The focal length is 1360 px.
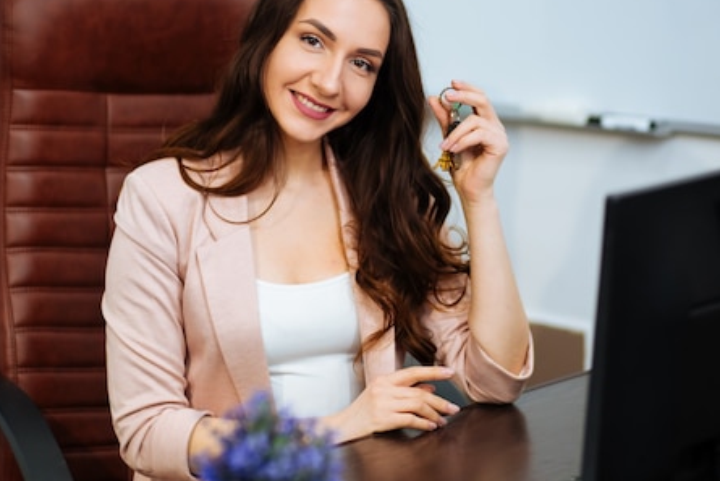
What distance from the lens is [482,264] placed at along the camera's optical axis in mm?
1840

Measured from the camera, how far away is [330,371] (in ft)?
6.18

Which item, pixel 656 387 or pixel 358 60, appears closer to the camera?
pixel 656 387

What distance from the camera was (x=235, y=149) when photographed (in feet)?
6.26

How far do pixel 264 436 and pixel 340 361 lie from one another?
0.90 metres

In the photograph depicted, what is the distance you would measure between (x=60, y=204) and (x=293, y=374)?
0.44m

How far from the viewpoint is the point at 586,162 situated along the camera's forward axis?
3.04 m

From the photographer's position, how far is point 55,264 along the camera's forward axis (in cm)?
200

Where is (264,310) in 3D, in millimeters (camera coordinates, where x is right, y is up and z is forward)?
(-128, -94, 1820)

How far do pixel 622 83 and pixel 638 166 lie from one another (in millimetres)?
181

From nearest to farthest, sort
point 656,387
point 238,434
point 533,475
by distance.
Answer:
1. point 238,434
2. point 656,387
3. point 533,475

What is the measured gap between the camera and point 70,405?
200cm

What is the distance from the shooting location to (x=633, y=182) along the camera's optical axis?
9.62 ft

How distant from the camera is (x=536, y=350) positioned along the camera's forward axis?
3.21m

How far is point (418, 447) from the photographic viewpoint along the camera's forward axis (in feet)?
5.21

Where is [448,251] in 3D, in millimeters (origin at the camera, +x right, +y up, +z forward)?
(128, -16, 1962)

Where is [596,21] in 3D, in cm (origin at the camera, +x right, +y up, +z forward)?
(51, 47, 296)

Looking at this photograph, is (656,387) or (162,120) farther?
(162,120)

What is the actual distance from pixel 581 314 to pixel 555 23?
0.66m

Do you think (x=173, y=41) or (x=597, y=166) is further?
(x=597, y=166)

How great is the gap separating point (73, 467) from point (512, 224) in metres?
1.51

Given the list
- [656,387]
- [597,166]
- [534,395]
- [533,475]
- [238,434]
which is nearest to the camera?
[238,434]

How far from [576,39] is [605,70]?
0.10m
